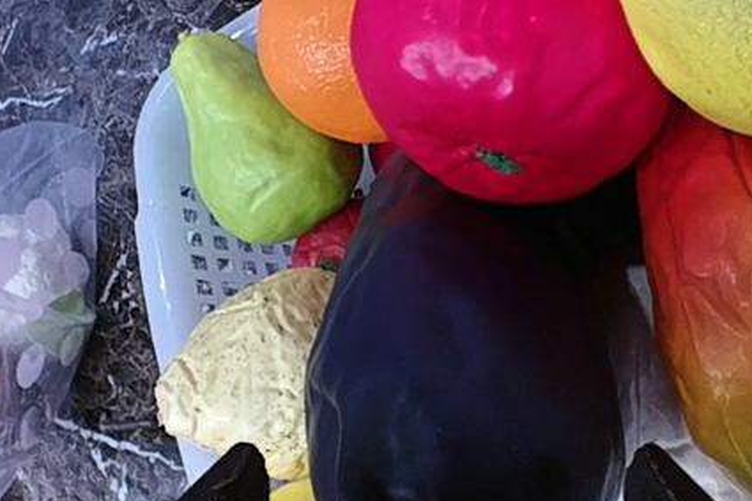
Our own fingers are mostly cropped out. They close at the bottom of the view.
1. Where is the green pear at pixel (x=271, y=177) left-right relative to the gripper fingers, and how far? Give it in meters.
left 0.062 m
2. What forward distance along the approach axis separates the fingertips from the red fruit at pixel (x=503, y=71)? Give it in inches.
1.7 in
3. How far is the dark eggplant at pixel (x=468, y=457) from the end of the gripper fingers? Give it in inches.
0.4 in
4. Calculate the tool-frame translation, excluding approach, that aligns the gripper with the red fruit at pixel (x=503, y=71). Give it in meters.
right 0.010 m, then up 0.057 m
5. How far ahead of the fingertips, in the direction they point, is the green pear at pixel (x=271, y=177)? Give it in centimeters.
12.3 cm
